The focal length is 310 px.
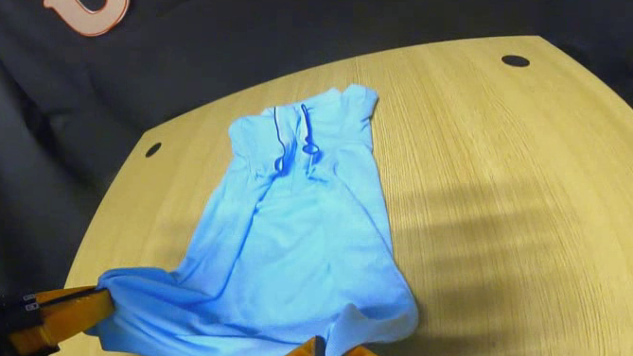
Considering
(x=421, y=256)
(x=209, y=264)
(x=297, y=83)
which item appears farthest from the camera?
(x=297, y=83)

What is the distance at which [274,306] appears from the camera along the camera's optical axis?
0.25 m

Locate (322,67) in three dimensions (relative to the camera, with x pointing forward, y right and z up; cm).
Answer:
(61.4, 1.1, 27.1)

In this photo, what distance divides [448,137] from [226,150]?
0.35 m

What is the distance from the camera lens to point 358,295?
9.15 inches

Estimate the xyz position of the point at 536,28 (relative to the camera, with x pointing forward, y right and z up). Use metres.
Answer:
(0.434, 0.450, 0.379)

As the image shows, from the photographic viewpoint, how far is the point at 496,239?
0.736ft

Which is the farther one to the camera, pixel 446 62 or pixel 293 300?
pixel 446 62

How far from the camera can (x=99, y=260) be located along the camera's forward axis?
438 mm

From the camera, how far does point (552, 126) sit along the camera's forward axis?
0.934ft

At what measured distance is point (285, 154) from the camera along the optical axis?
37.7 cm

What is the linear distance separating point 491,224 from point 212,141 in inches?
19.28

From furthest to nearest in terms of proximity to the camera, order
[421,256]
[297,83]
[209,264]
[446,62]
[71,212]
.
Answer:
[71,212]
[297,83]
[446,62]
[209,264]
[421,256]

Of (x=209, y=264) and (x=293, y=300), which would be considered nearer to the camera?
(x=293, y=300)

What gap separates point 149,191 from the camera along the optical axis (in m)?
0.52

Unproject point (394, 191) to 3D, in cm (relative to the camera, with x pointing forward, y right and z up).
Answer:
(30.6, 8.0, -1.5)

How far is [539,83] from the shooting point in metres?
0.35

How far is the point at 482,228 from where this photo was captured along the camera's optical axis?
238mm

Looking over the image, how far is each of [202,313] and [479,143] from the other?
0.36 m

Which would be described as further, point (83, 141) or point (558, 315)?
point (83, 141)

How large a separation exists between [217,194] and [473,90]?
15.62 inches

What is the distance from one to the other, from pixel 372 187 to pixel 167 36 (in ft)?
1.88

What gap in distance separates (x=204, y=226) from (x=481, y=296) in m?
0.31
